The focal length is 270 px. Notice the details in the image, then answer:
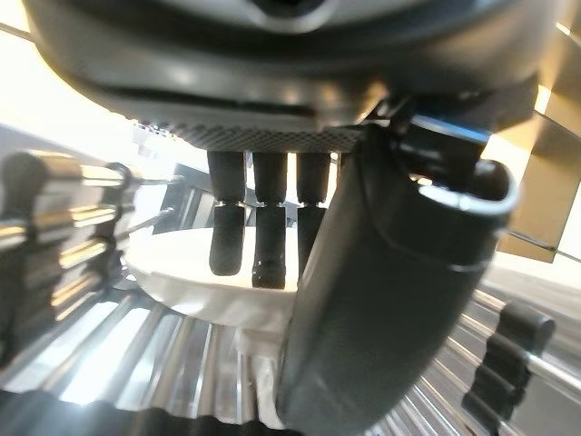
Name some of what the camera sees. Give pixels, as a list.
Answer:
- plate [182,282]

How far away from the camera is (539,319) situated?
0.130 metres

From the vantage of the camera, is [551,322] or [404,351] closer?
[404,351]

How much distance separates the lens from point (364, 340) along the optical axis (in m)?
0.066

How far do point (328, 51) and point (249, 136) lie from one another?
1.56 inches

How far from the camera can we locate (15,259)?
0.266 feet

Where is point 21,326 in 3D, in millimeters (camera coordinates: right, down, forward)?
(-89, 31, 87)

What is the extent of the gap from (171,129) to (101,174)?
0.179 ft

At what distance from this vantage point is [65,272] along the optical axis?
9.9 cm

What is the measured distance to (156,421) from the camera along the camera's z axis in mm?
94

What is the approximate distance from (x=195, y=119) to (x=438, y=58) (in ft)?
0.170

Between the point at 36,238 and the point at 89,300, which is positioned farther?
the point at 89,300

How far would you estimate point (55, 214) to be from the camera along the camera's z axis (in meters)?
0.088

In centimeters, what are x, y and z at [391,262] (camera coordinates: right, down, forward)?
(1.9, 0.7, 5.8)

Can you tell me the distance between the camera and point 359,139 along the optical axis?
6.3 centimetres

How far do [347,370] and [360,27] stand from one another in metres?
0.073

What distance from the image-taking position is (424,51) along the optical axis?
0.152 feet
